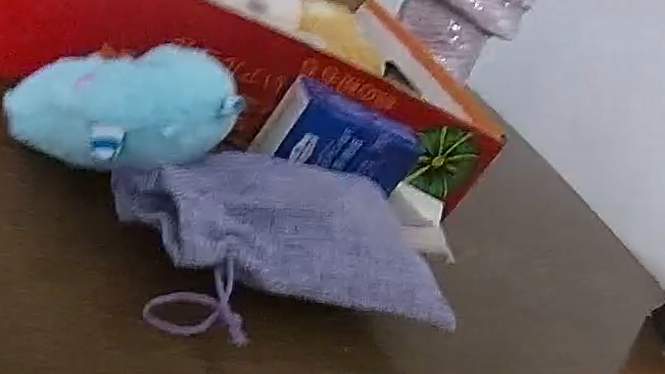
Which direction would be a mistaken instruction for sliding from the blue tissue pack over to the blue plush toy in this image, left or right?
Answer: Right.
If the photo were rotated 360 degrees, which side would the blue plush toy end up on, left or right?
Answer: Left.
